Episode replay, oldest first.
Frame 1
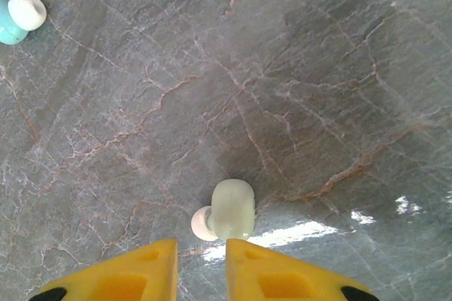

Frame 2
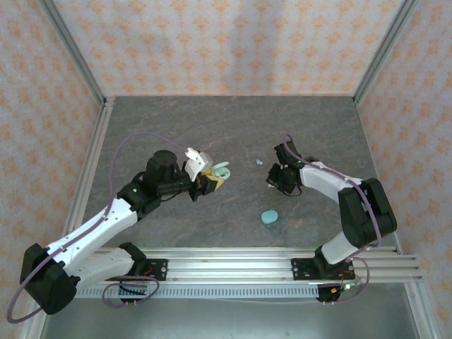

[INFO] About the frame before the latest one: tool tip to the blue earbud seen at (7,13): 4 in
